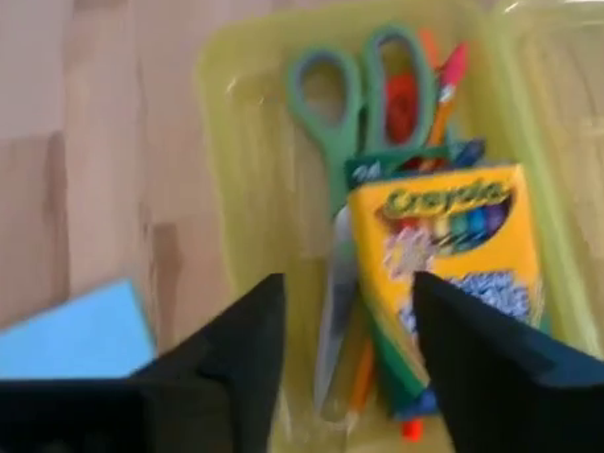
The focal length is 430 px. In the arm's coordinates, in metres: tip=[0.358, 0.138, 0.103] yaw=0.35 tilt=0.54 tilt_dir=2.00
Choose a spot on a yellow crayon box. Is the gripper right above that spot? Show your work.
Yellow crayon box: at (452, 255)
Spot straight below the gripper: (345, 292)
Offset right in the picture ≈ 0.045 m
Offset up in the picture ≈ 0.015 m
Picture right, in the arm's axes = (cos(yaw), sin(yaw)) = (cos(0.35), sin(0.35)) = (0.939, 0.343)
Picture up, in the arm's axes = (-sin(yaw), cos(yaw)) = (-0.343, 0.939)
Move = offset right · picture right + offset up · picture up = 0.045 · (0.939, 0.343) + 0.015 · (-0.343, 0.939) = (0.037, 0.030) m
New position = tip + move = (0.358, 0.138) + (0.037, 0.030) = (0.395, 0.168) m
Distance to move = √(0.037² + 0.030²) = 0.048 m
Lined up (within 0.02 m)? 0.048 ≥ 0.02, so no
